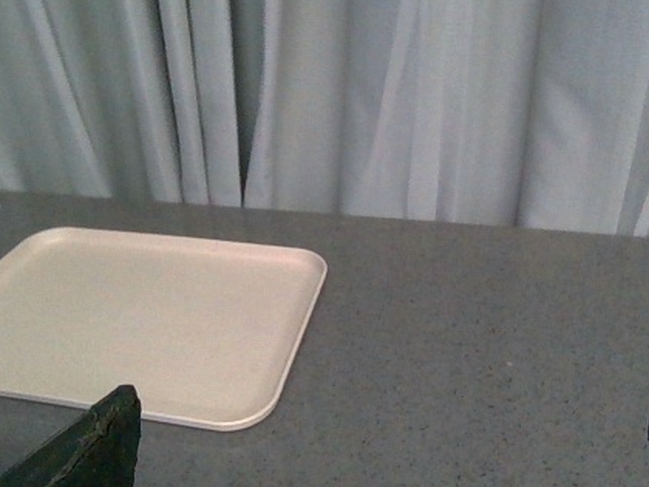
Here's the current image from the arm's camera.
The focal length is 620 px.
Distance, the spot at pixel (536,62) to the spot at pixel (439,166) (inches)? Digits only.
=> 5.2
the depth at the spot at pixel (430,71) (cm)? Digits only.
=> 55.3
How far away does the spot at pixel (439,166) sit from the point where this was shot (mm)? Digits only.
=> 618
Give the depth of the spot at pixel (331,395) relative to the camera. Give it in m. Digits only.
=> 0.438
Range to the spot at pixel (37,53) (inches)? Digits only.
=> 25.5
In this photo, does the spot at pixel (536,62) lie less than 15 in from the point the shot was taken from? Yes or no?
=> no
